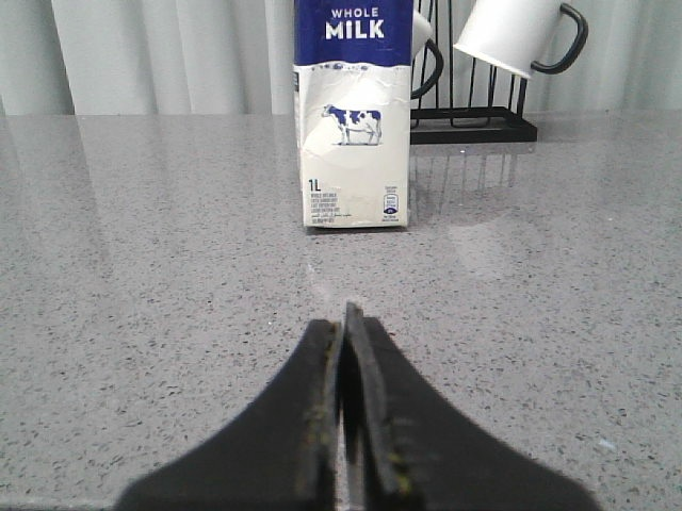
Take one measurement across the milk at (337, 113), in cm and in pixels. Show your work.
Real size ≈ 7.3 cm
Endpoints: (295, 113), (409, 113)
Apparent size = 409 − 295 = 114 px
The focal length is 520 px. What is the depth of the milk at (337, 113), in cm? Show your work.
Distance = focal length × real size ÷ apparent size = 520 × 7.3 ÷ 114 = 33.3 cm
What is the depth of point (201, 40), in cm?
71.4
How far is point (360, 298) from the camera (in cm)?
29.2
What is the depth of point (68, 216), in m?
0.414
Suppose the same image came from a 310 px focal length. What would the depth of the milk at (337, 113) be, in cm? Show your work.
Distance = focal length × real size ÷ apparent size = 310 × 7.3 ÷ 114 = 19.9 cm
